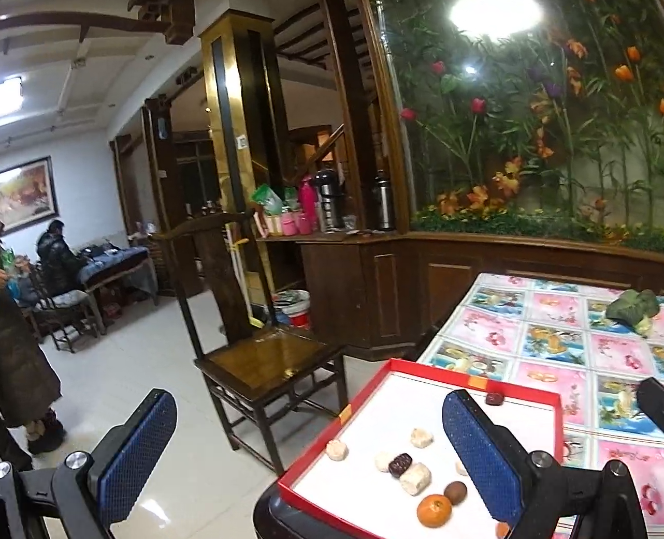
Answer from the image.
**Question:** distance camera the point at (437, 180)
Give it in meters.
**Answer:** 1.567m

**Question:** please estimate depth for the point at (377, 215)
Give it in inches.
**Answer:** 72.2in

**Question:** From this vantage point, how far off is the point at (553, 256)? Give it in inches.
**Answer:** 47.5in

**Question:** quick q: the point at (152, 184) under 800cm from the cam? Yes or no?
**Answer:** Yes

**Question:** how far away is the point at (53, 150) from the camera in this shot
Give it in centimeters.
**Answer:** 319.0cm

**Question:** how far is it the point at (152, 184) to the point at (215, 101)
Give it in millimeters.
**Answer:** 1691mm

